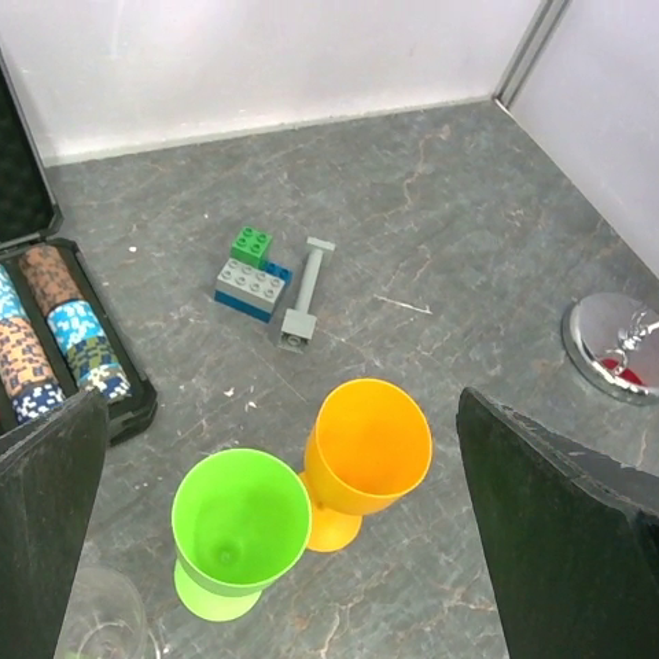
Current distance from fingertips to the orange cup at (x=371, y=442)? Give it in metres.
The orange cup at (x=371, y=442) is 0.322 metres away.
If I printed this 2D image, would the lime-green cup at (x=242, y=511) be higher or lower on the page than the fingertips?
The lime-green cup at (x=242, y=511) is lower in the 2D image.
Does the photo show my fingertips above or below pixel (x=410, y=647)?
In the photo, the fingertips are above pixel (x=410, y=647).
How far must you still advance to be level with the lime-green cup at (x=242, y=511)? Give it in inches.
3.6 inches ahead.
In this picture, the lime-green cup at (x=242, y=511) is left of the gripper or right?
Going by the photo, left.
